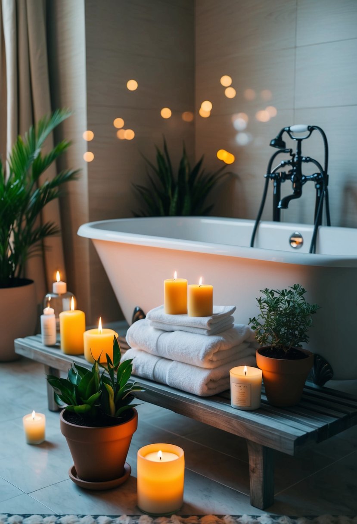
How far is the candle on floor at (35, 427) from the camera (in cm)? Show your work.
Edges: (34, 410), (34, 445)
Actual size ≈ 11.8 cm
Size in pixels = 445 - 410 = 35 px
Focal length ≈ 580 px
Depth = focal length · actual size / size in pixels = 580 · 11.8 / 35 = 195.5 cm
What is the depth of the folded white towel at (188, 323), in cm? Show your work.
Edges: (145, 318), (234, 318)
Actual size ≈ 28.0 cm
Size in pixels = 234 - 145 = 89 px
Depth = focal length · actual size / size in pixels = 580 · 28.0 / 89 = 182.5 cm
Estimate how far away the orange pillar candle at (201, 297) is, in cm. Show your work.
Edges: (200, 278), (200, 317)
Actual size ≈ 12.2 cm
Size in pixels = 317 - 278 = 39 px
Depth = focal length · actual size / size in pixels = 580 · 12.2 / 39 = 181.4 cm
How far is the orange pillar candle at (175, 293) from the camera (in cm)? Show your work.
Edges: (175, 271), (175, 314)
Actual size ≈ 14.3 cm
Size in pixels = 314 - 271 = 43 px
Depth = focal length · actual size / size in pixels = 580 · 14.3 / 43 = 192.9 cm
